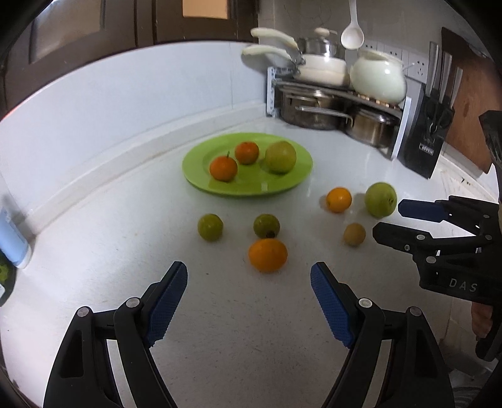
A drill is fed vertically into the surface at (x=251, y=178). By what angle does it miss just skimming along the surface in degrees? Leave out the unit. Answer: 84
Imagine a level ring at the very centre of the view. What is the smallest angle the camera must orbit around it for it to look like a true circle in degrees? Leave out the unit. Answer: 49
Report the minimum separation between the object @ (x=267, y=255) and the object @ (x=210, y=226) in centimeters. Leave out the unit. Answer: 4.3
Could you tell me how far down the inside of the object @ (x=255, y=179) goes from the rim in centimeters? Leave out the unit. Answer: 1.5
